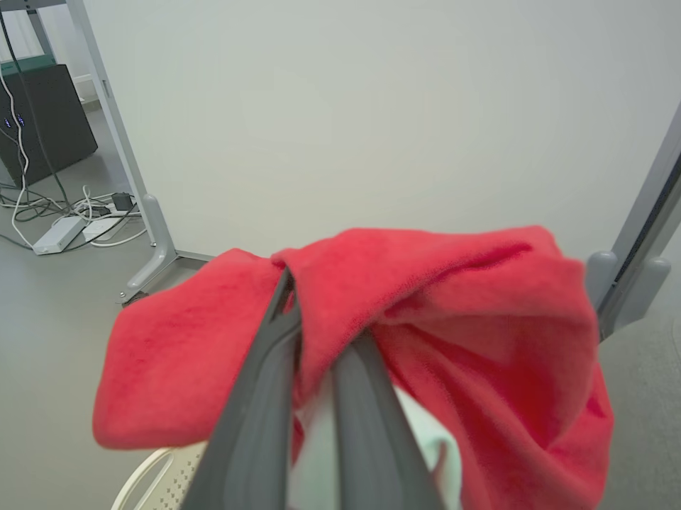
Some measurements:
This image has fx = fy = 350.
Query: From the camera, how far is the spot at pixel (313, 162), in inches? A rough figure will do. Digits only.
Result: 26
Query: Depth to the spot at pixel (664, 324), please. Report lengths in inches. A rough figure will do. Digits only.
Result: 14
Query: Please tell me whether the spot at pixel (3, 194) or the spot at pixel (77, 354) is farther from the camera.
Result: spot at pixel (3, 194)
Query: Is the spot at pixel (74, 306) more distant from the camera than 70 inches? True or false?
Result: False
